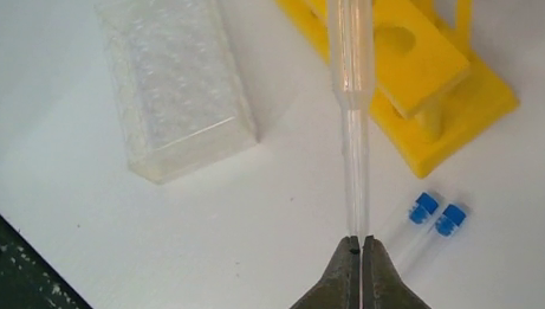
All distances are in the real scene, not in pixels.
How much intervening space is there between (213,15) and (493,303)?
27.9 cm

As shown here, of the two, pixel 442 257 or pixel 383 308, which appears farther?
pixel 442 257

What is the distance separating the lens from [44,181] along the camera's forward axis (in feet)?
1.305

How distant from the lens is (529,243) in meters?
0.269

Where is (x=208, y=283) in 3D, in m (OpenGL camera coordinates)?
(-0.039, -0.081, -0.328)

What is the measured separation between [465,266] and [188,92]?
221 millimetres

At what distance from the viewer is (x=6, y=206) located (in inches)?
15.78

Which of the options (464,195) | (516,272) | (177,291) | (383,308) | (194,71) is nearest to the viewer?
(383,308)

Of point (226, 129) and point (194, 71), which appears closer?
point (226, 129)

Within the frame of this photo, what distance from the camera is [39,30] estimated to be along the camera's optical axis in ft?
1.482

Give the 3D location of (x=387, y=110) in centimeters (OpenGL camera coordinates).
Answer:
(7.2, 2.7, -31.2)

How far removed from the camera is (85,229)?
1.222ft

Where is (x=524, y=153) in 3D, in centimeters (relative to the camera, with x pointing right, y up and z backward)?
(15.2, 0.1, -28.7)

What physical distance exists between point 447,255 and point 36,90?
332 mm

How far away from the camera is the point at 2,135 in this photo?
0.425m

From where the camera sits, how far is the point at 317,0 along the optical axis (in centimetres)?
26.3

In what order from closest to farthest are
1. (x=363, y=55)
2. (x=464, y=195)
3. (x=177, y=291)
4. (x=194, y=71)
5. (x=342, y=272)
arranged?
(x=342, y=272)
(x=363, y=55)
(x=464, y=195)
(x=177, y=291)
(x=194, y=71)

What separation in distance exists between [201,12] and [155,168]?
0.126 meters

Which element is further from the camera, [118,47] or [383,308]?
[118,47]

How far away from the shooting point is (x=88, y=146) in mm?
396

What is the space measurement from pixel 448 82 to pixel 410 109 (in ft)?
0.071

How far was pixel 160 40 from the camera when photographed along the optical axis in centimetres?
39.7

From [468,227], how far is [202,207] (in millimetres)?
172
